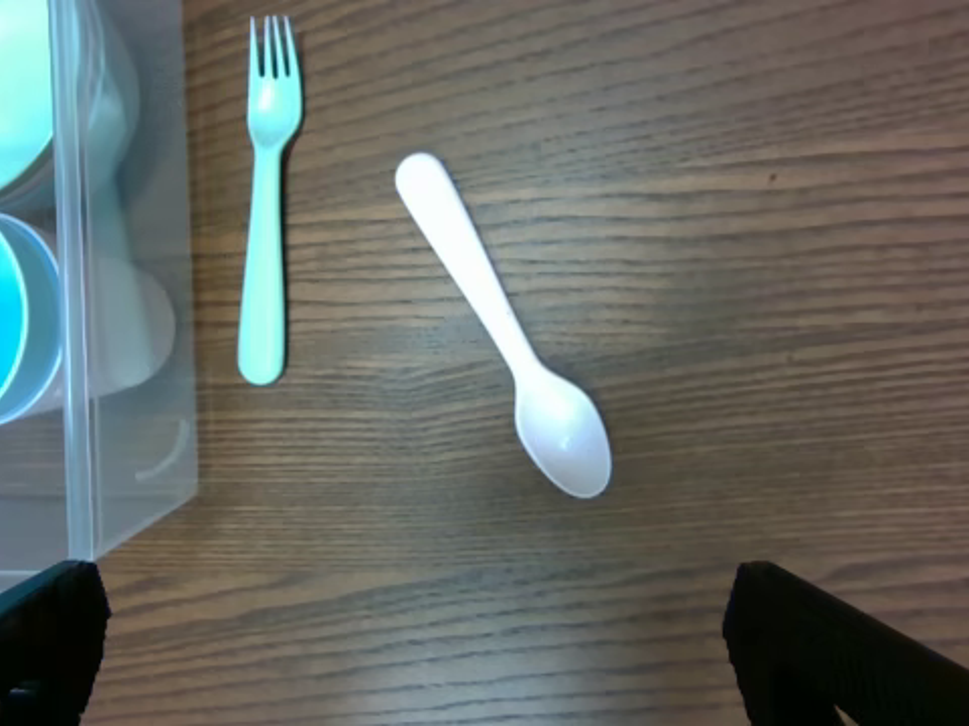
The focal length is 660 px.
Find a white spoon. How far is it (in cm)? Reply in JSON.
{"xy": [558, 420], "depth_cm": 26.7}
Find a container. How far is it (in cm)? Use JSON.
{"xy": [29, 493], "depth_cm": 32.8}
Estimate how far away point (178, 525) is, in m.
0.314
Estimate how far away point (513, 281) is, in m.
0.279
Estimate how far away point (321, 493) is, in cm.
29.9
